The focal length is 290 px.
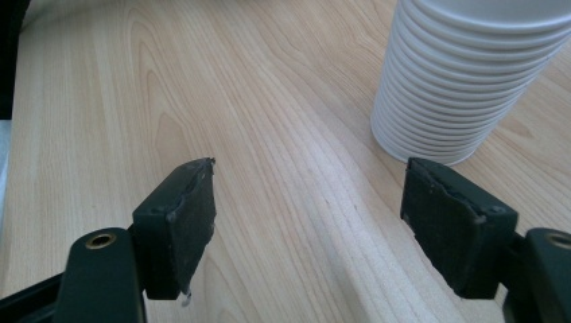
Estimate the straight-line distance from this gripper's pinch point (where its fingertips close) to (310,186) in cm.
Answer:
8.0

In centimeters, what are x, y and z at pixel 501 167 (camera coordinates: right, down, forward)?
(13.7, 0.4, 18.4)

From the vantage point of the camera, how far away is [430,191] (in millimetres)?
84

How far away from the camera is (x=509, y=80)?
12.6 centimetres

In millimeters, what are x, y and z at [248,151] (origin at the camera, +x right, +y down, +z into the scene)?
(-26, -7, 211)

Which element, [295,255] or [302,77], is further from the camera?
[302,77]

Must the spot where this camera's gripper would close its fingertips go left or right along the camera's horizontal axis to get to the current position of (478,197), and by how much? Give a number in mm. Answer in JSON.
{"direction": "right", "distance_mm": 39}

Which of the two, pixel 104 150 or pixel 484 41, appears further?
pixel 104 150

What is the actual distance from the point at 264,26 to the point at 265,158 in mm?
152

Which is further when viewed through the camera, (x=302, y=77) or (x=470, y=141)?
(x=302, y=77)

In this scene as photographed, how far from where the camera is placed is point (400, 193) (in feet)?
0.598

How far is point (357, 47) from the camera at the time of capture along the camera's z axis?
25.5cm

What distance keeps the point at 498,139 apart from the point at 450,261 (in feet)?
0.527

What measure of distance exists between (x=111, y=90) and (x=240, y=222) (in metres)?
0.181

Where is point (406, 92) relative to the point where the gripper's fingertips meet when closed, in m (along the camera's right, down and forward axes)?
(0.054, -0.042, 0.039)

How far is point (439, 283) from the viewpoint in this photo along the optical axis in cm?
15.4

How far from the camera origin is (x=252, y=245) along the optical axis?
0.175 metres

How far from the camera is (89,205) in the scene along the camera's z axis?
202 mm

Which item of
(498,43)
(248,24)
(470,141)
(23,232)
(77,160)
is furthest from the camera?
(248,24)

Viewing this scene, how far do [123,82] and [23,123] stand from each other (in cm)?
8.9

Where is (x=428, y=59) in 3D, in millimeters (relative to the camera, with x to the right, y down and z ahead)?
(64, -45, 128)

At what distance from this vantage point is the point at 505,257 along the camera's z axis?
0.066m

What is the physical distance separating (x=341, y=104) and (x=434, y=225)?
0.154 m

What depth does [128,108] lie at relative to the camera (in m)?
0.247

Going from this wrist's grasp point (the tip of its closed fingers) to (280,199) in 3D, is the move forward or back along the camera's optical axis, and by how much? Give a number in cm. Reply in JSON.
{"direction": "forward", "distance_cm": 7.6}

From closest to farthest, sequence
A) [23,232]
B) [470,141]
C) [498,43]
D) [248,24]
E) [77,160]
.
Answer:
[498,43], [470,141], [23,232], [77,160], [248,24]

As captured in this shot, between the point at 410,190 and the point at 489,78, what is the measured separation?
0.070 metres
